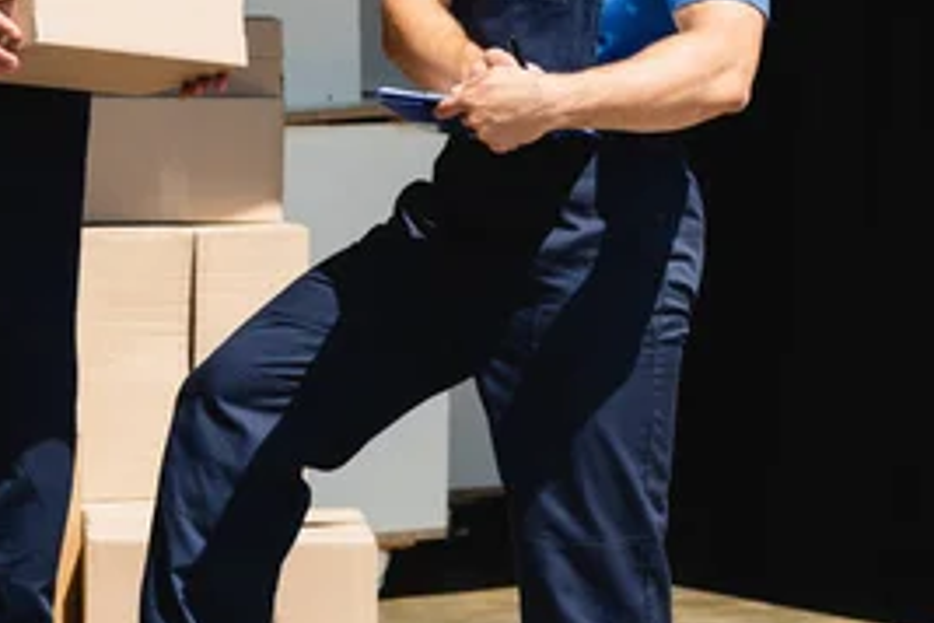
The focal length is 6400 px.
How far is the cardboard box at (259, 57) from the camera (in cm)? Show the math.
Endpoints: (249, 17), (249, 98)
Physical size ≈ 13.9 cm
Apparent size = 98 − 17 = 81 px
Distance = focal length × physical size ÷ apparent size = 6400 × 13.9 ÷ 81 = 1098.3 cm
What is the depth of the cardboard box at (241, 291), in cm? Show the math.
Endpoints: (199, 227), (199, 364)
Physical size ≈ 22.7 cm
Apparent size = 364 − 227 = 137 px
Distance = focal length × physical size ÷ apparent size = 6400 × 22.7 ÷ 137 = 1060.4 cm
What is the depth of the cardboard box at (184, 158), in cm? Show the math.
Endpoints: (87, 158), (284, 158)
Physical size ≈ 33.2 cm
Apparent size = 284 − 87 = 197 px
Distance = focal length × physical size ÷ apparent size = 6400 × 33.2 ÷ 197 = 1078.6 cm
